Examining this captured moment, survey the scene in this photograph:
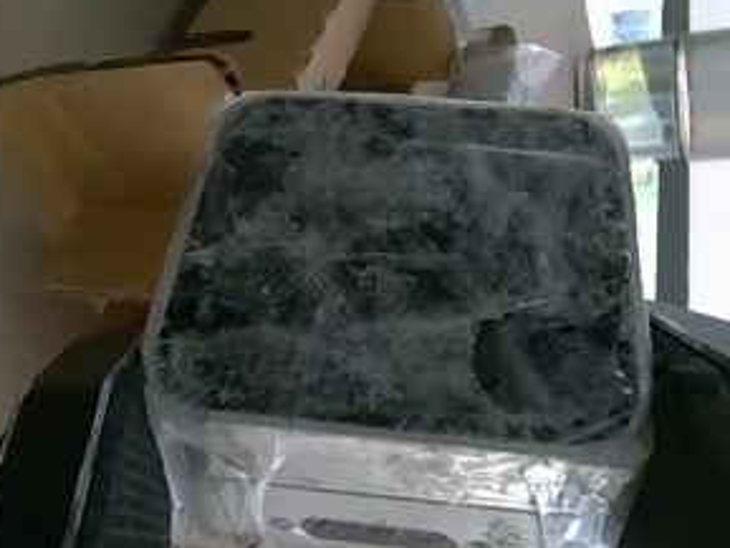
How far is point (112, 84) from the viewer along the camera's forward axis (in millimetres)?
138

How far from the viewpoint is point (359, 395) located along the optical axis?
82 millimetres

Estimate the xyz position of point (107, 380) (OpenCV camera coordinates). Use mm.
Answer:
(-21, 8, 80)

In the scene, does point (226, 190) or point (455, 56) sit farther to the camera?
point (455, 56)

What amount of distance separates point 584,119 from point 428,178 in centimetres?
1.7

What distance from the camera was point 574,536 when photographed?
0.087m

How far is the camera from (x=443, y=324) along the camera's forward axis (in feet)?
0.280

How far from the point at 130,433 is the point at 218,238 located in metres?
0.022

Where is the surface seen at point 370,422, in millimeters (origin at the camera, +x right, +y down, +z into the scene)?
(0, 12, 81)

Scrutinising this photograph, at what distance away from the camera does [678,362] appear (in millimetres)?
83

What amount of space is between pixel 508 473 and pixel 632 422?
0.035ft

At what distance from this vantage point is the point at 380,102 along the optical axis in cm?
10.0

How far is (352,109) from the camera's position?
0.328 feet

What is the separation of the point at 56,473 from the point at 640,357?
0.047 metres

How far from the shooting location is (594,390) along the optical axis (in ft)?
0.270

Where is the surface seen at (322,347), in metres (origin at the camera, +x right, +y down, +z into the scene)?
(-0.004, 0.006, 0.085)

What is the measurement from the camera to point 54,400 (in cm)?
7.7

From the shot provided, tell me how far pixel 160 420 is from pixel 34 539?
0.065 ft

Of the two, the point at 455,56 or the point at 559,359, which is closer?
the point at 559,359

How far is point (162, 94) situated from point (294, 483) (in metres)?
0.069
